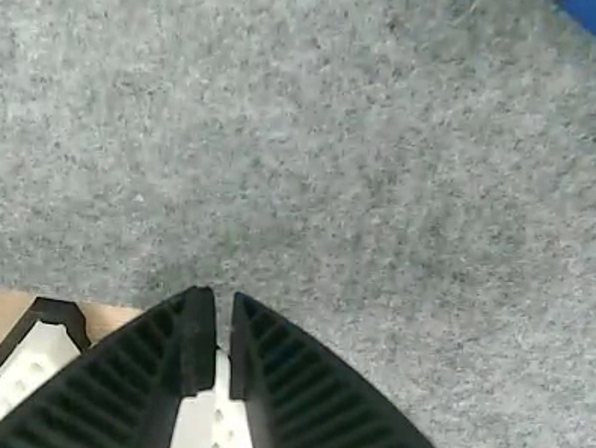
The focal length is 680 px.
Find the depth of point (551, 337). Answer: 22.4 cm
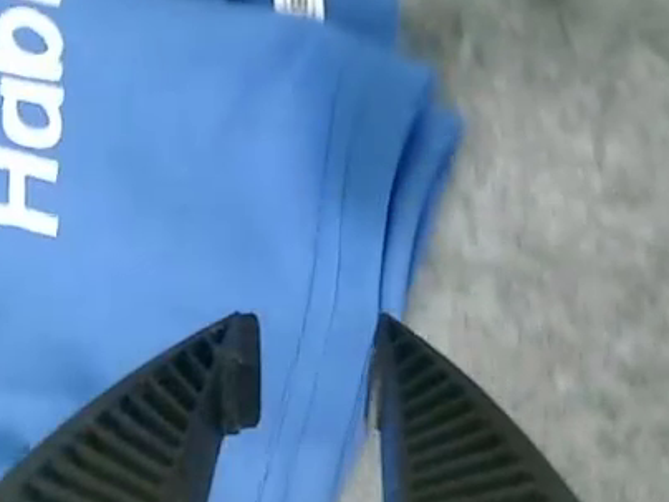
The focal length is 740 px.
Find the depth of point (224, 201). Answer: 16.0 cm
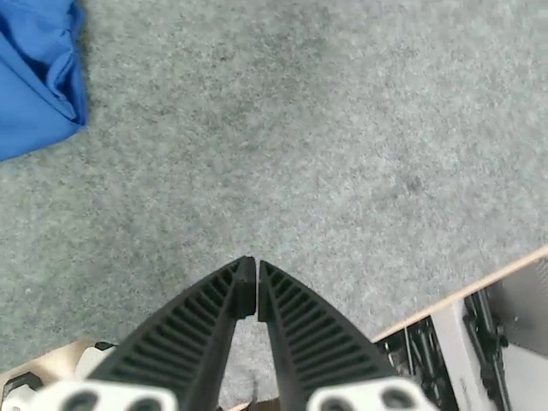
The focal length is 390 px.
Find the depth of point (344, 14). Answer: 28.6 cm
